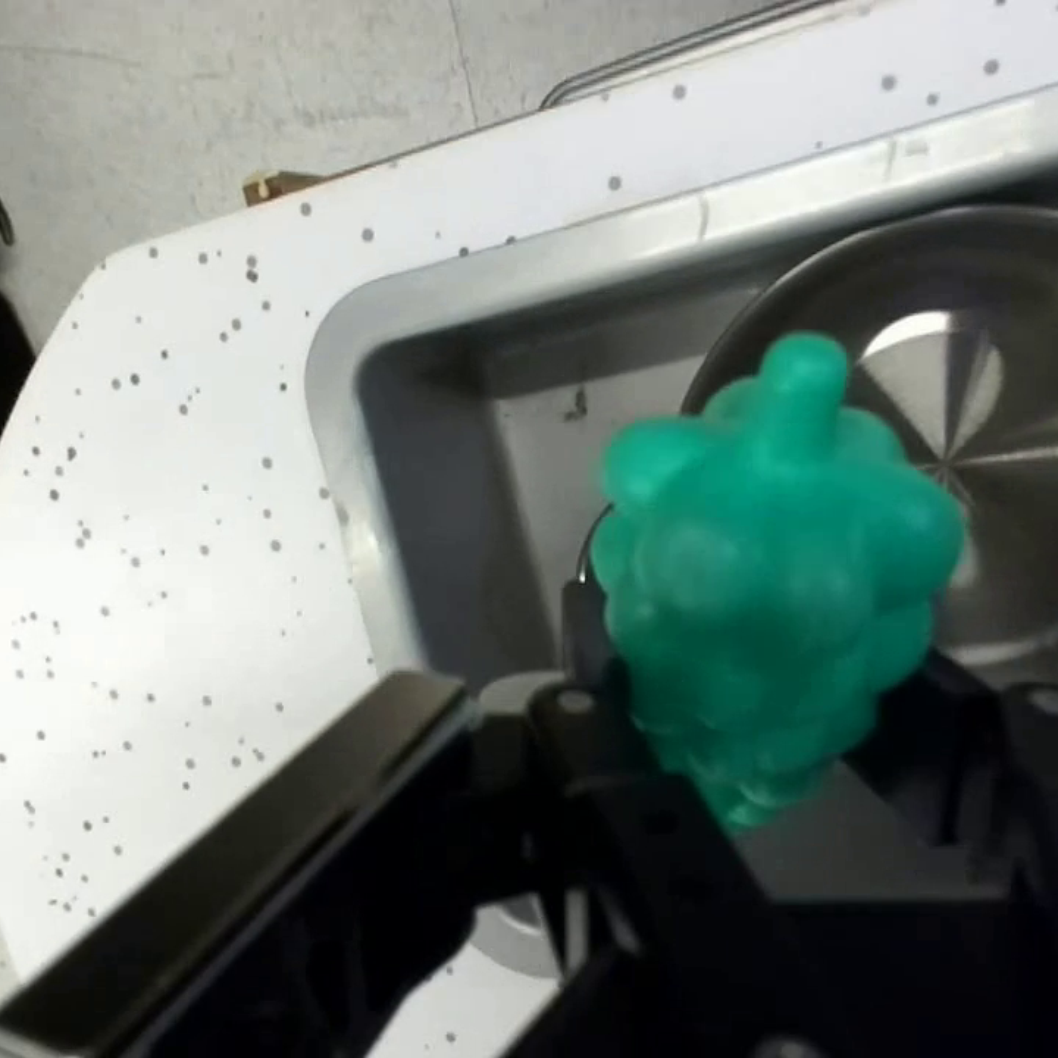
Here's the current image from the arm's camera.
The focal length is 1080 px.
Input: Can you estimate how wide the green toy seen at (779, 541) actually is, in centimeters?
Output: Maybe 4.4 cm.
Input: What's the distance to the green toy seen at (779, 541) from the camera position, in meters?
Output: The green toy seen at (779, 541) sits about 0.126 m away.
